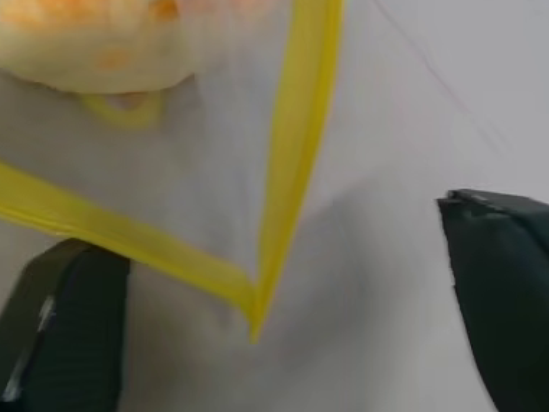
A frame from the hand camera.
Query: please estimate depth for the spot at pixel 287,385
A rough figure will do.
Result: Approximately 11 cm
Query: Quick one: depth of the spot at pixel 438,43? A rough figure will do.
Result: Approximately 17 cm
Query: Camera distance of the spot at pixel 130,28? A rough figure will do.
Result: Approximately 9 cm
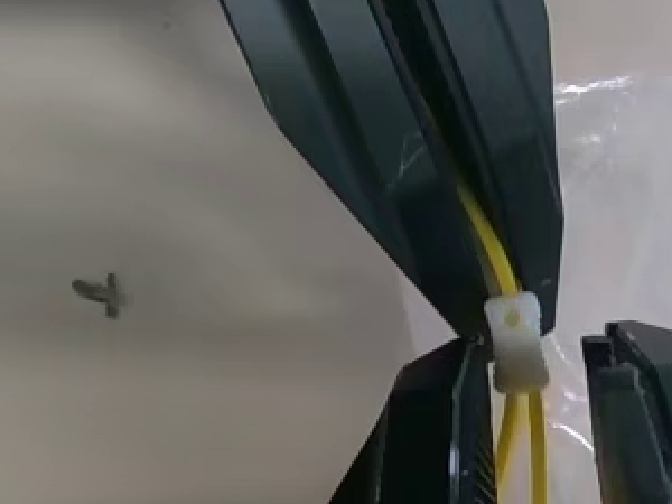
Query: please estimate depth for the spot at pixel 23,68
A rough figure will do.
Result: Approximately 14 cm
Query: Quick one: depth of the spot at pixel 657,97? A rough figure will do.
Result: Approximately 23 cm
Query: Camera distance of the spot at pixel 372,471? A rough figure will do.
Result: Approximately 7 cm
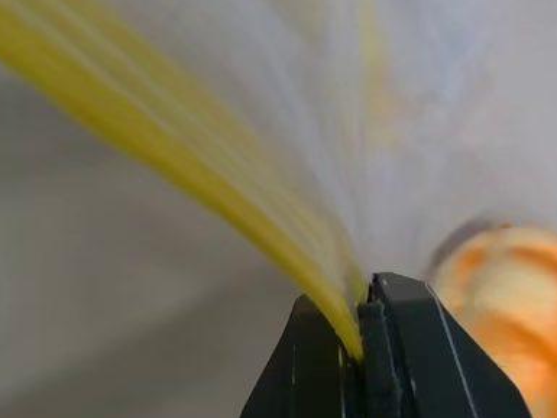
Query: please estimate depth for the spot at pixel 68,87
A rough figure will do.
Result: Approximately 8 cm
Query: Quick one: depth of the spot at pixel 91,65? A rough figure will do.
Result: Approximately 8 cm
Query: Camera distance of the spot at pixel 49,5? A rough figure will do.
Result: Approximately 8 cm
